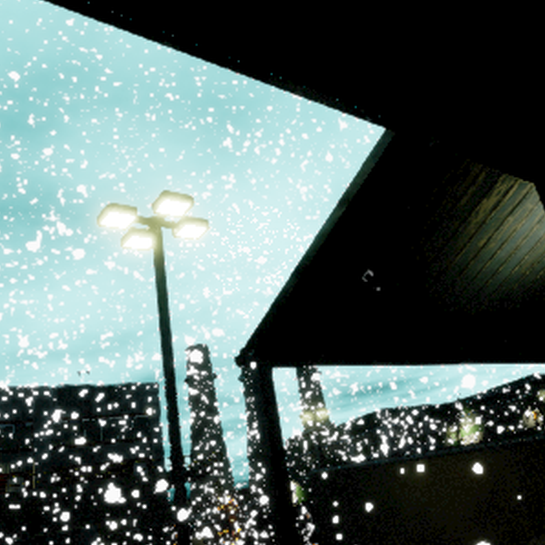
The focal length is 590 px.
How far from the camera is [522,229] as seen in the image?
399 inches

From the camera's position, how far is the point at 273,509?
356 inches

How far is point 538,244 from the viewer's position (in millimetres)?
10731

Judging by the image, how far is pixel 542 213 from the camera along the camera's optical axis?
10016 mm

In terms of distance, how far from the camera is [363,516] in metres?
18.6

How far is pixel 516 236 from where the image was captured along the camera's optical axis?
10.3 metres

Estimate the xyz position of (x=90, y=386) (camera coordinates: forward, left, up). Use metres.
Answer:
(45.69, 12.85, -8.30)

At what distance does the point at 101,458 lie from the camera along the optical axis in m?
44.0

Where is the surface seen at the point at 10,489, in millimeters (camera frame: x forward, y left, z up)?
(40275, 16102, -13629)

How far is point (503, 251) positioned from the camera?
10.4 meters

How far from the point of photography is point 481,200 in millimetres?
9086
